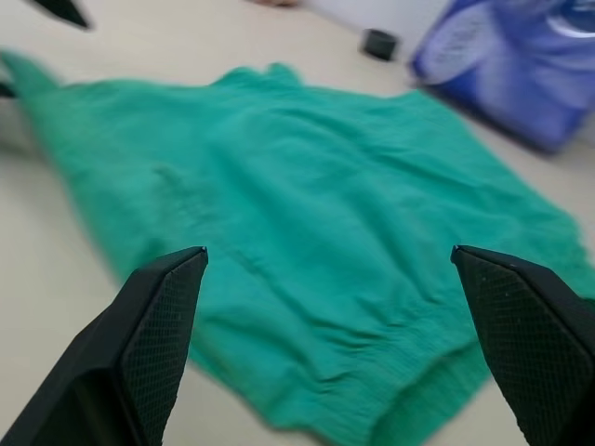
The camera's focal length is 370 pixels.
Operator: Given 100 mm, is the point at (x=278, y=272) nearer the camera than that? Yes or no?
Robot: no
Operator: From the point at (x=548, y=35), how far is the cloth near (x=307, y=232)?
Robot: 443 mm
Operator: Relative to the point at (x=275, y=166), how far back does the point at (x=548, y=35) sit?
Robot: 177 mm
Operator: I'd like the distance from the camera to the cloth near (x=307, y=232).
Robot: 228 mm
